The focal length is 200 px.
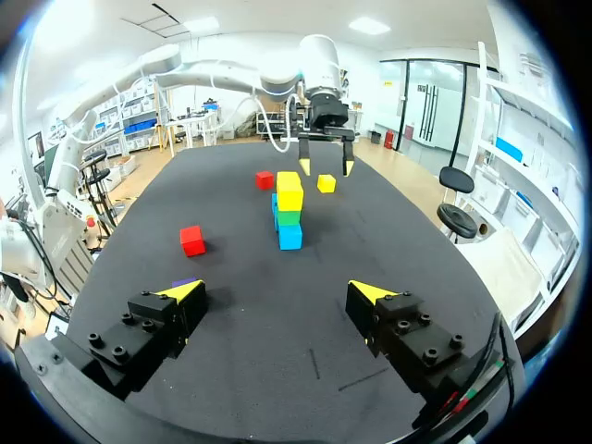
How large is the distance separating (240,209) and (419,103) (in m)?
4.52

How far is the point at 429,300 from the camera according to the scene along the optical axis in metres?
0.20

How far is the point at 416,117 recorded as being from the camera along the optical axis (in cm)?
307.0

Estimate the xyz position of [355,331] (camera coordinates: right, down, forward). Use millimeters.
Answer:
(80, 128, 177)

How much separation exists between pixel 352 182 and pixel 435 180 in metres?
3.30

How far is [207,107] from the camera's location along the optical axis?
274.6cm

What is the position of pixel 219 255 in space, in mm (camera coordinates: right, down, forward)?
(-91, 58, 266)

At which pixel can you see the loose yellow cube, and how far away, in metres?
(326, 183), 0.416 metres

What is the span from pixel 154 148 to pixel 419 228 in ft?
16.04

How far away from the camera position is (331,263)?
0.26 metres

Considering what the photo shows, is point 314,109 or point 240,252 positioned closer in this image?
point 240,252

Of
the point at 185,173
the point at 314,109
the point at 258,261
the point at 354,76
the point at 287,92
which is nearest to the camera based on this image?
the point at 258,261

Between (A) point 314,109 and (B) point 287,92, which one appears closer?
(A) point 314,109

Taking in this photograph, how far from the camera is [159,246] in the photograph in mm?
269

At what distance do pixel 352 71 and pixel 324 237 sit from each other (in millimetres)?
4932

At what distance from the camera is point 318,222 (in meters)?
0.34

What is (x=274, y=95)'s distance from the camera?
17.78 inches

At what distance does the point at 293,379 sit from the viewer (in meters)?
0.14
